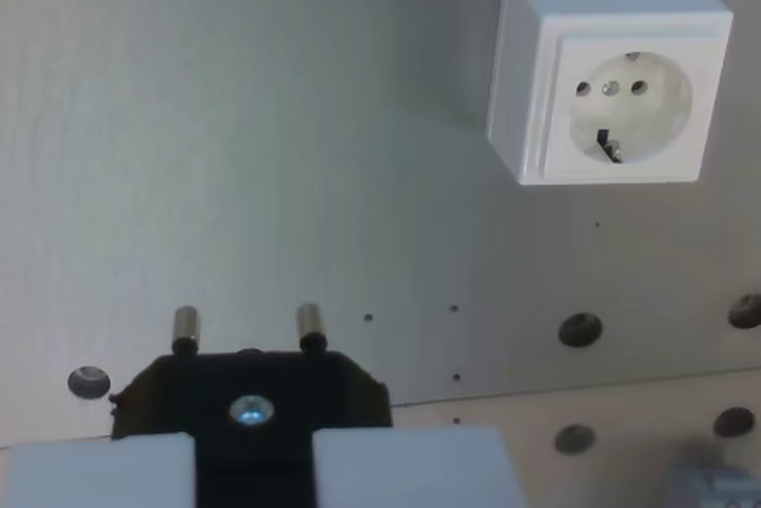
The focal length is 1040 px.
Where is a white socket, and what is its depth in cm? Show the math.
Pixel: (610, 54)
Edges: (495, 78), (719, 75)
Apparent size = sqrt((719 - 495)^2 + (78 - 75)^2) = 224 px
Physical size ≈ 7.3 cm
Depth = focal length * physical size / apparent size = 1040 * 7.3 / 224 = 33.9 cm
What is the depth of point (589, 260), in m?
0.429
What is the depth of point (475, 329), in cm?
44.4
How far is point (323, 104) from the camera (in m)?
0.394
